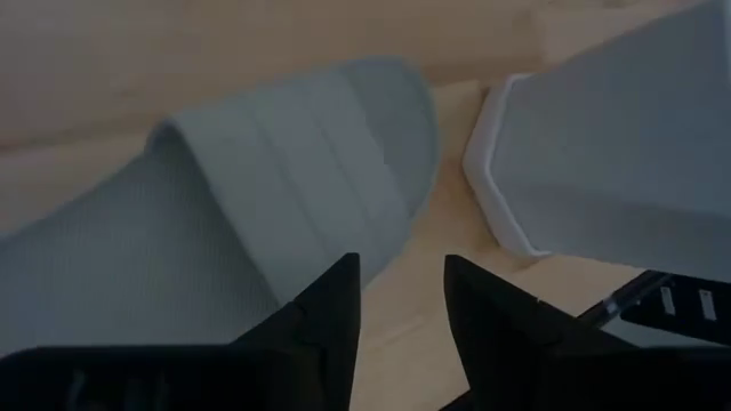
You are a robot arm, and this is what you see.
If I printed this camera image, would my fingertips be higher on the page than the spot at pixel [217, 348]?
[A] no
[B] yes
B
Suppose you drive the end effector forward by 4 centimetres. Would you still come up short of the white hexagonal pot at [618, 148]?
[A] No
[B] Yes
B
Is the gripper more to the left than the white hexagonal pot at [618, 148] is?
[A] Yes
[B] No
A
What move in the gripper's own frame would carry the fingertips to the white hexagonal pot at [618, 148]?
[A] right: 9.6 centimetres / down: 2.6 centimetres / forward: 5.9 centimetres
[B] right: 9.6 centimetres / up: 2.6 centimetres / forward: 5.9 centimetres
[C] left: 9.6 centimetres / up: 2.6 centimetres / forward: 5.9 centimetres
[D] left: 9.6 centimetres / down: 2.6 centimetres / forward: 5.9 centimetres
B
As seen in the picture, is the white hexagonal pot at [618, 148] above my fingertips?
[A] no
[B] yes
B
